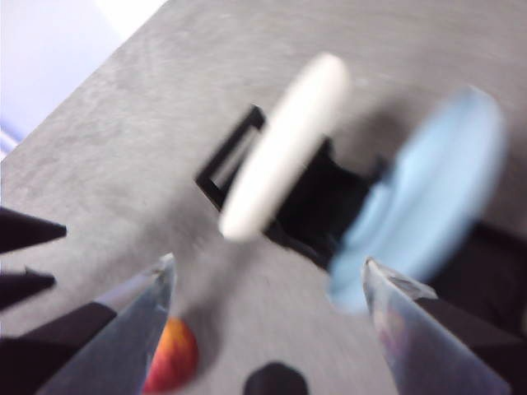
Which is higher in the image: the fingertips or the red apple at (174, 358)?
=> The fingertips.
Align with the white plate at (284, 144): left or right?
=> Right.
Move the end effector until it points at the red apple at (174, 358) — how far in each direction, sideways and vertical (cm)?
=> Left: 9 centimeters and down: 19 centimeters.
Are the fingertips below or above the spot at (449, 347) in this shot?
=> Above.
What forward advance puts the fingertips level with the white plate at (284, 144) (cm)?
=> 15 centimeters.
